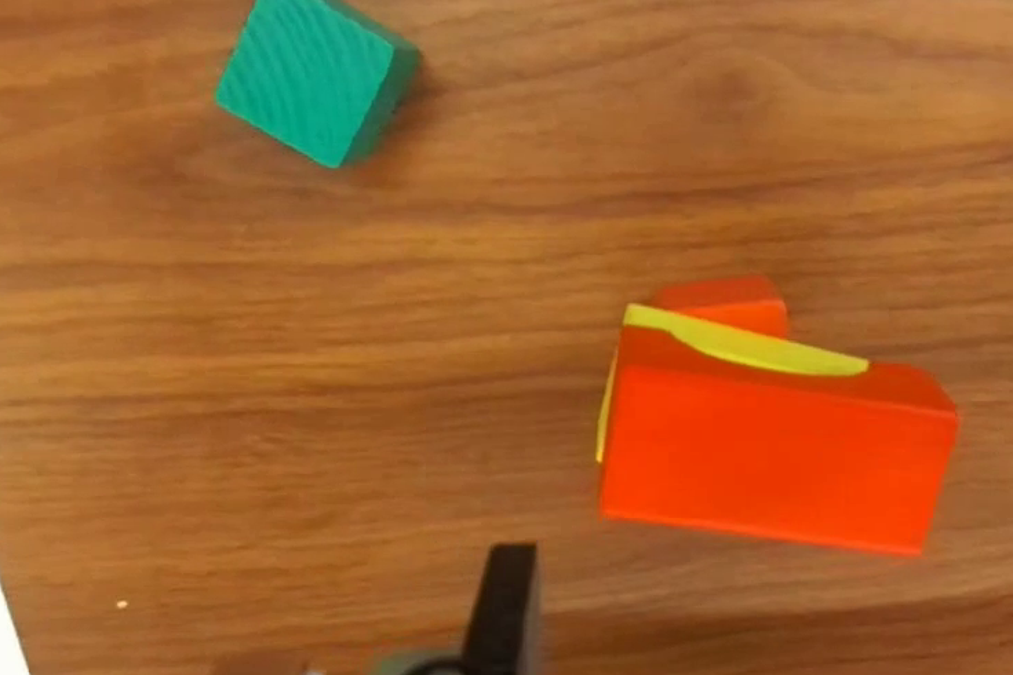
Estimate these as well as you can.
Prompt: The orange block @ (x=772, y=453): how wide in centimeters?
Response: 2.9 centimetres

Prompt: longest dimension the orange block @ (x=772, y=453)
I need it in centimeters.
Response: 5.8 centimetres

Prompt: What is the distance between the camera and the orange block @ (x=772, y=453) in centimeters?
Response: 17.2 centimetres

